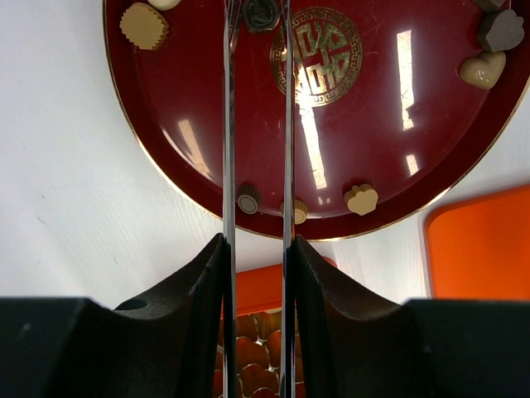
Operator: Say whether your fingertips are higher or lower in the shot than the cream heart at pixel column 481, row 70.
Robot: lower
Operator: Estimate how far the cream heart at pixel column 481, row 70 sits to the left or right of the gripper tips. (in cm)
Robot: 16.4 centimetres right
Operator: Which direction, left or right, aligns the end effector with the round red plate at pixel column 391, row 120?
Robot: right
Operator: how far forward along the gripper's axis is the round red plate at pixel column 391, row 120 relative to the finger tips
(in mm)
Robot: 138 millimetres
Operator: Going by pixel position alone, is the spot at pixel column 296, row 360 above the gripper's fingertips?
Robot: no
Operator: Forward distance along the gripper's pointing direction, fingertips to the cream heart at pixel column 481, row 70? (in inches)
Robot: 5.6 inches
